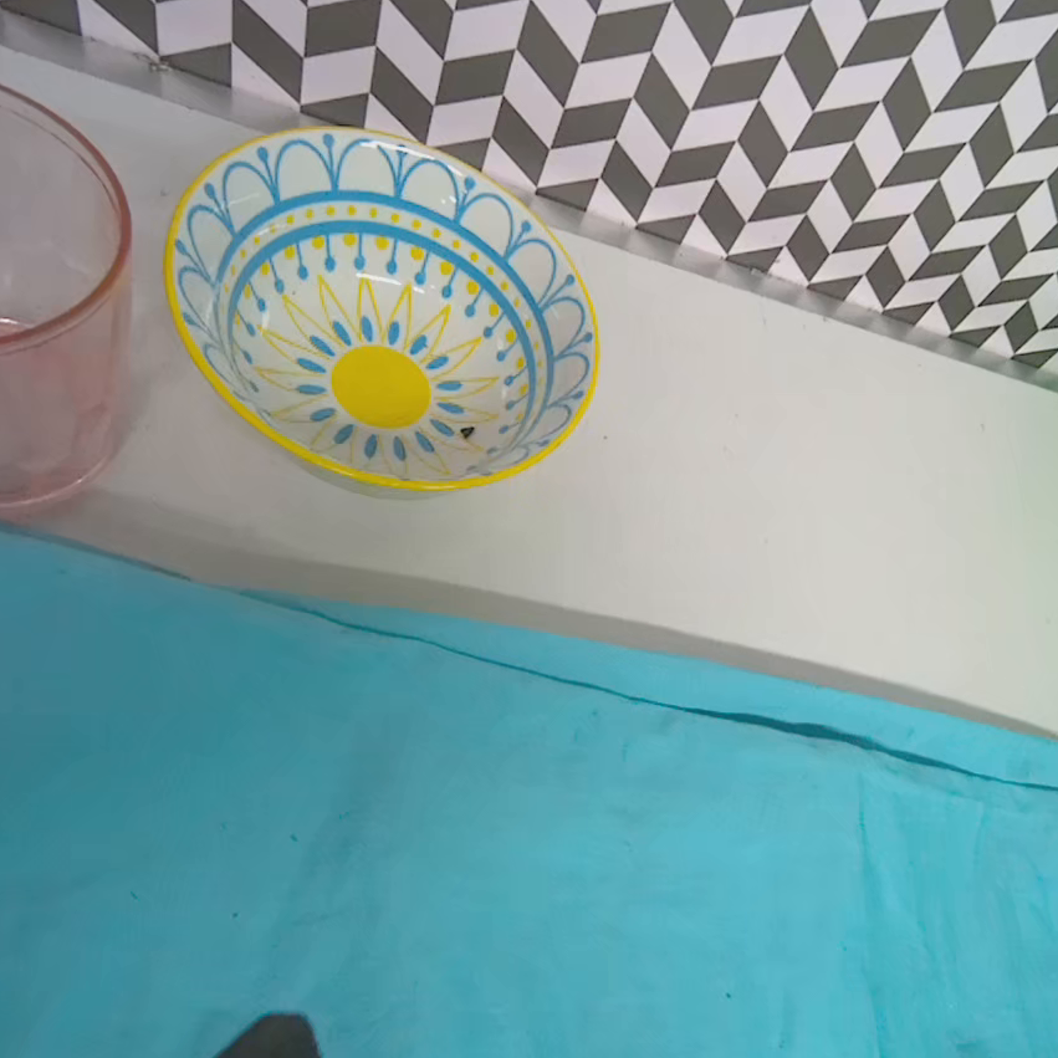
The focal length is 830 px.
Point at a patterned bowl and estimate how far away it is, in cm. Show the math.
Pixel: (384, 313)
Edge pixels: (311, 461), (449, 160)
Apparent span = sqrt((449 - 311)**2 + (461 - 160)**2) = 331 px
Physical span ~ 12.1 cm
Distance = focal length * physical span / apparent span = 830 * 12.1 / 331 = 30.3 cm
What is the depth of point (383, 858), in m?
0.241
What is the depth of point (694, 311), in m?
0.403
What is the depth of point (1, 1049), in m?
0.188
